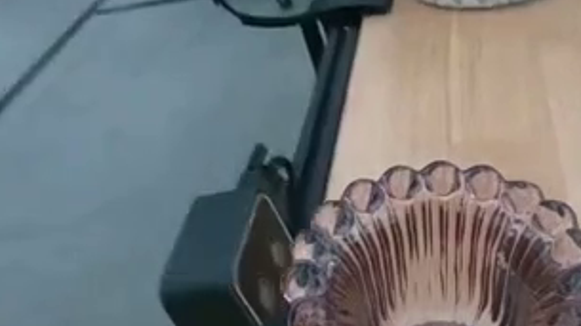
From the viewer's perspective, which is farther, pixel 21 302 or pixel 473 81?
pixel 21 302

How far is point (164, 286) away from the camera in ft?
0.606

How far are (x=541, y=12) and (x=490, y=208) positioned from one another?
0.310 m

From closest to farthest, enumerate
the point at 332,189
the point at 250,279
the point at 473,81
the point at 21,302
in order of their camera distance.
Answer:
1. the point at 250,279
2. the point at 332,189
3. the point at 473,81
4. the point at 21,302

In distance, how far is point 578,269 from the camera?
71mm

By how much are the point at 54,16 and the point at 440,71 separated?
322.8 centimetres

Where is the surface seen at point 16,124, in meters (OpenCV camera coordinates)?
(-0.995, -0.135, 2.407)

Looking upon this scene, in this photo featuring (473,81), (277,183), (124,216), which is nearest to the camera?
(277,183)

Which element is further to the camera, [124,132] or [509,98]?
[124,132]

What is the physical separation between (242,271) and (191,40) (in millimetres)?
2484

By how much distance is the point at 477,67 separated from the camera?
32.4 centimetres

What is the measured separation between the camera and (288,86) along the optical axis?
207.8 centimetres

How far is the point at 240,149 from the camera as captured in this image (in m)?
1.859

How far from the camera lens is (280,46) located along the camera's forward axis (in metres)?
2.317

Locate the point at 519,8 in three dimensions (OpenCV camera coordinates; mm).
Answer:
(138, -93, 362)

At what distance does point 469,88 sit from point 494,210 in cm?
24.5

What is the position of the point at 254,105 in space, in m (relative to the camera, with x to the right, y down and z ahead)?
(-0.109, -0.182, 2.038)

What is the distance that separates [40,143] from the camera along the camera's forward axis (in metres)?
2.235

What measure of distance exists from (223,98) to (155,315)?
90.6 centimetres

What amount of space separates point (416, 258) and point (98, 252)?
1.680 meters

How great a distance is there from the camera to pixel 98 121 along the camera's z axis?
225.0 centimetres

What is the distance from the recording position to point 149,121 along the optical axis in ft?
7.046

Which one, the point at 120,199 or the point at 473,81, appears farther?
the point at 120,199
